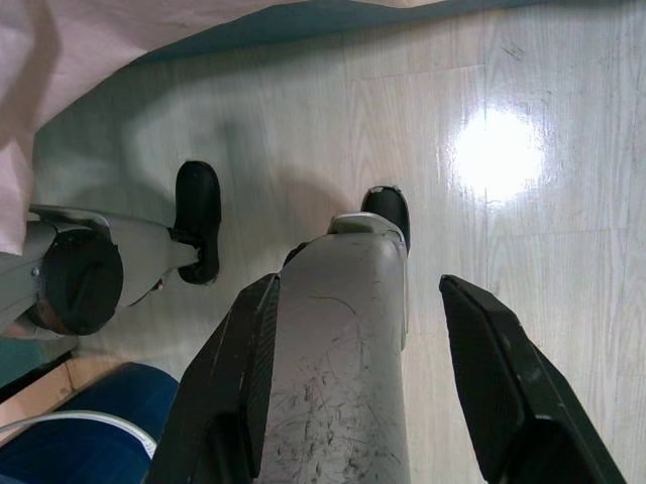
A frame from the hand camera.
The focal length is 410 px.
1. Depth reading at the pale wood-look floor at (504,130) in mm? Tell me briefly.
Approximately 554 mm.
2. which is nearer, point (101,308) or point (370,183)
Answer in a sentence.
The closer one is point (101,308).
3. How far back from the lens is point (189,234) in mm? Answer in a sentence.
It's roughly 592 mm from the lens.
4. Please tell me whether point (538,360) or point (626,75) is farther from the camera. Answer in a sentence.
Point (626,75) is farther.
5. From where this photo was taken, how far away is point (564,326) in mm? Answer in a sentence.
I'd estimate 598 mm.
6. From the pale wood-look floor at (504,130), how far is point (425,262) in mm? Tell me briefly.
Just about 215 mm.
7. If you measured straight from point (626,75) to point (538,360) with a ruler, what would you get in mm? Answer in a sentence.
I'd say 618 mm.
